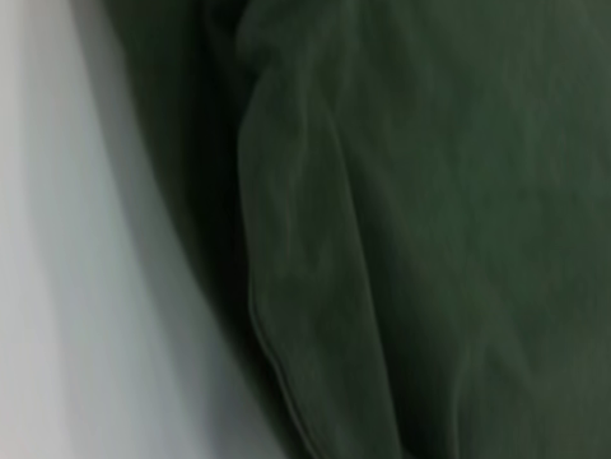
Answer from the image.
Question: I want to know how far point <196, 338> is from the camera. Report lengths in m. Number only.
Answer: 0.193

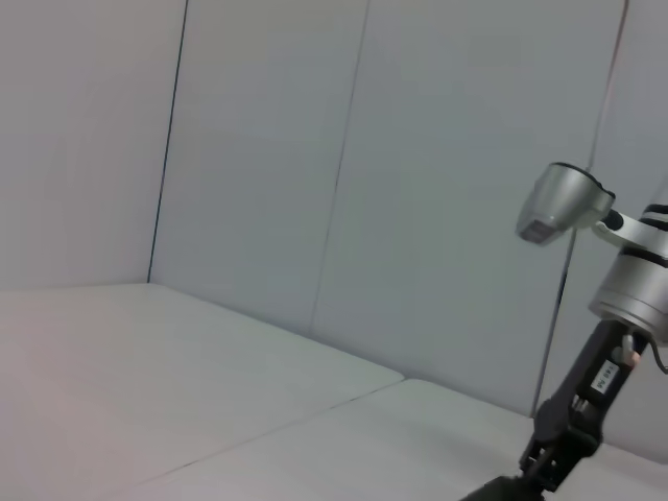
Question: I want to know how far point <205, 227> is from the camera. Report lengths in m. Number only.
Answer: 1.127

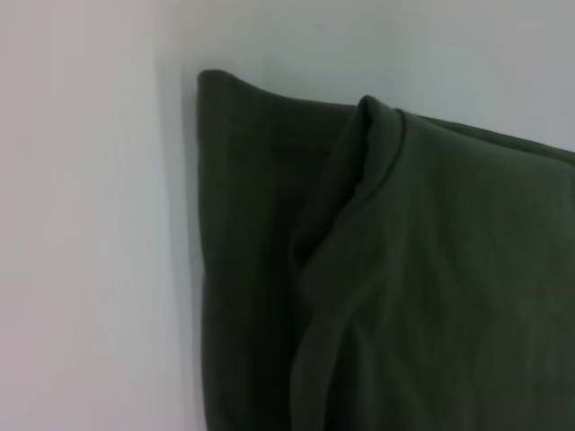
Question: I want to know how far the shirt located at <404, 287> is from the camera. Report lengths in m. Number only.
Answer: 0.191

